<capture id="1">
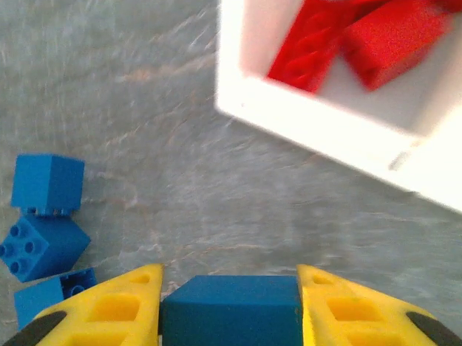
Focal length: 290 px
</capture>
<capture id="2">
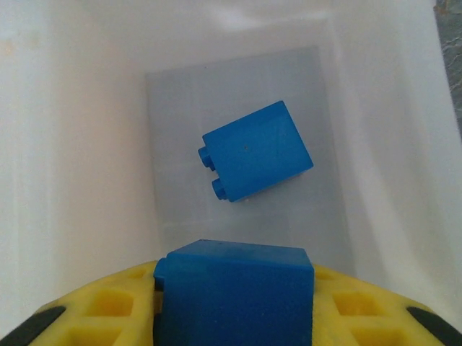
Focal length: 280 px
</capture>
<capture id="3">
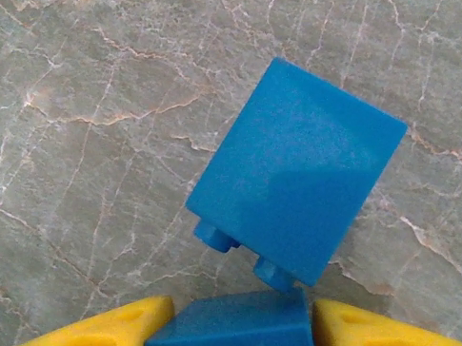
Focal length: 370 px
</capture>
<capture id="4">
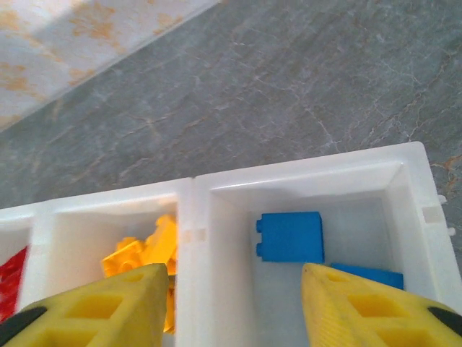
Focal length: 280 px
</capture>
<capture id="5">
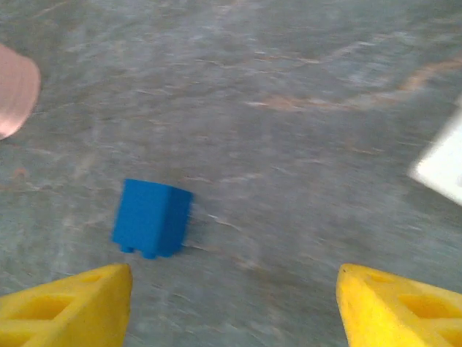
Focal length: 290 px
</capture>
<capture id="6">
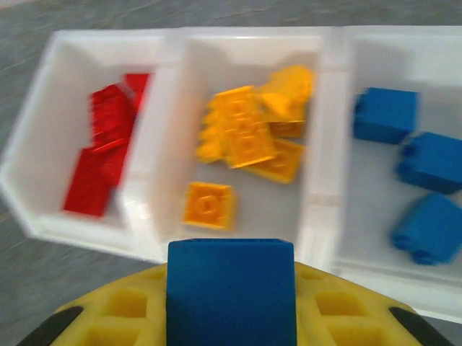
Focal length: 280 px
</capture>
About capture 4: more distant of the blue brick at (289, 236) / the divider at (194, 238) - the blue brick
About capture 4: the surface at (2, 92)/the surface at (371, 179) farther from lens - the surface at (2, 92)
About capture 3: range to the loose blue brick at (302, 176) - 75 millimeters
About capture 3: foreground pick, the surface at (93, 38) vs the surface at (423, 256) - the surface at (423, 256)
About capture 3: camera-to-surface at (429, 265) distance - 98 millimeters
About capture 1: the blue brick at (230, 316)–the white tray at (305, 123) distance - 109 millimeters
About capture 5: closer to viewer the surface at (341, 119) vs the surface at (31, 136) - the surface at (341, 119)
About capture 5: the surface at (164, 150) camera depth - 207 millimeters
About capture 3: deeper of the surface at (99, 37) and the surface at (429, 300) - the surface at (99, 37)
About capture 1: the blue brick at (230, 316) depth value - 78 millimeters
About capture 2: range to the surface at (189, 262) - 66 millimeters
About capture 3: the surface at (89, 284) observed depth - 114 millimeters
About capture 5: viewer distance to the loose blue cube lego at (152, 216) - 162 millimeters
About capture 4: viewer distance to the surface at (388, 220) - 191 millimeters
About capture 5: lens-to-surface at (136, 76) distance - 232 millimeters
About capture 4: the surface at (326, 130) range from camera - 231 millimeters
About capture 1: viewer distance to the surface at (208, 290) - 87 millimeters
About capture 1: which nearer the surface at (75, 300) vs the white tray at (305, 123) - the surface at (75, 300)
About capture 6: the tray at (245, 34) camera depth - 207 millimeters
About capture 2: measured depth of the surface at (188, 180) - 155 millimeters
